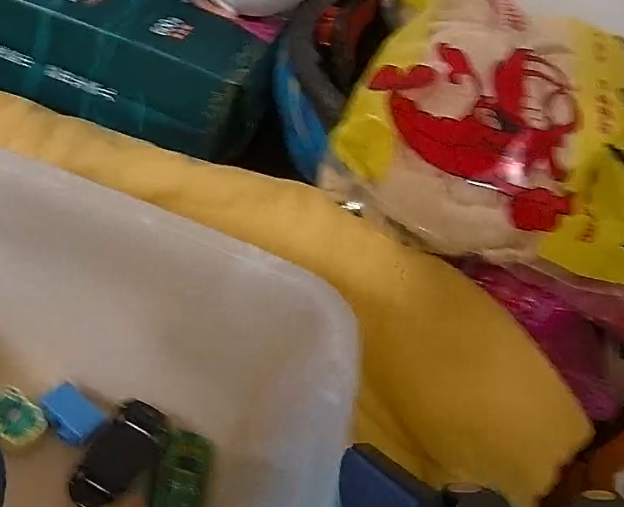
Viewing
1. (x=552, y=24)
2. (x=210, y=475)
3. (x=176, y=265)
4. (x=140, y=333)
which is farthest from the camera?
(x=552, y=24)

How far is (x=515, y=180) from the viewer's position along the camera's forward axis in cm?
33.0

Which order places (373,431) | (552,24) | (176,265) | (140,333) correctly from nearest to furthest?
(176,265), (140,333), (373,431), (552,24)

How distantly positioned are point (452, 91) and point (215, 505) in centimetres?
25.4

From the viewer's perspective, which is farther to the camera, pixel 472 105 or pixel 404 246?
pixel 404 246

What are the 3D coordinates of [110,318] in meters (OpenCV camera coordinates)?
(-0.093, 0.030, 0.274)

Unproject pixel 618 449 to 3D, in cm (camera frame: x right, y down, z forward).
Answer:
(20.3, 11.7, 34.9)

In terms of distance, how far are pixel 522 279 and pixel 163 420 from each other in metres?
0.23

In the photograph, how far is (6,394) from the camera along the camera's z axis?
0.28m

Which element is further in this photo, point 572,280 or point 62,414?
point 572,280

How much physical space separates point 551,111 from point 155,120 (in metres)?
0.27

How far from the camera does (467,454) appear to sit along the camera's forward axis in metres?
0.32

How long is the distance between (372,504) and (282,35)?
421mm

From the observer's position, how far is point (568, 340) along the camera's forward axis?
0.41m

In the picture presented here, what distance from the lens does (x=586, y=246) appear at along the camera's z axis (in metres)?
0.33

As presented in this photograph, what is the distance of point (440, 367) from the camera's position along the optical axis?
0.34m

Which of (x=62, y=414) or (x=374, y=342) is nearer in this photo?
(x=62, y=414)

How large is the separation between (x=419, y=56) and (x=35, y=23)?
0.28 meters

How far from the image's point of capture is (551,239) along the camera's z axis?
335mm

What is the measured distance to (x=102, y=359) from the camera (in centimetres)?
29.4

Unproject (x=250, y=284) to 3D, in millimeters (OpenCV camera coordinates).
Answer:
(-24, 12, 247)

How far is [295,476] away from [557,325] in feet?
0.89

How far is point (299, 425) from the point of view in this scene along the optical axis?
0.731ft
